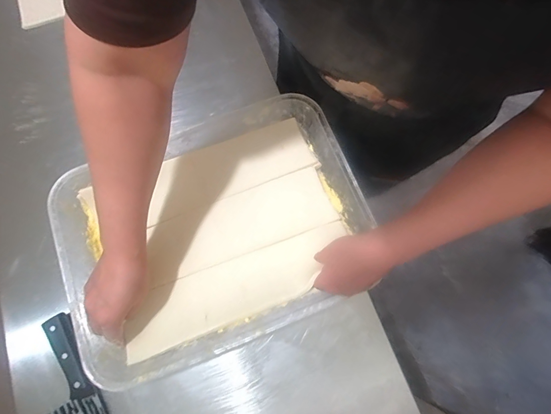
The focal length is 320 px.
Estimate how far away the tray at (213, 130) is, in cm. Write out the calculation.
Opposite edges: (67, 298), (359, 186)
Real size: about 42.3 cm
Size in the image = sqrt((359 - 67)^2 + (298 - 186)^2) = 313 px
Distance from the camera = focal length * real size / size in the image = 320 * 42.3 / 313 = 43.2 cm
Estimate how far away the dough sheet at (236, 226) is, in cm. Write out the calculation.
Opposite edges: (141, 305), (349, 230)
Real size: about 31.0 cm
Size in the image = sqrt((349 - 141)^2 + (305 - 230)^2) = 221 px
Distance from the camera = focal length * real size / size in the image = 320 * 31.0 / 221 = 44.9 cm
